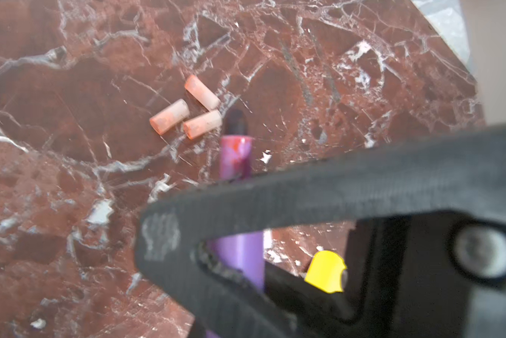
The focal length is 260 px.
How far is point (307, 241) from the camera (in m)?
0.24
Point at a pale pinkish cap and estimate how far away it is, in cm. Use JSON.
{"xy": [199, 90], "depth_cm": 25.5}
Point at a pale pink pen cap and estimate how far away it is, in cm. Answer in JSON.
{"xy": [171, 115], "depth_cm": 23.6}
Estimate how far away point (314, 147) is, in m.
0.28
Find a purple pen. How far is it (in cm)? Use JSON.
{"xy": [239, 249], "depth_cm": 6.2}
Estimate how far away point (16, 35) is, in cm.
23.6
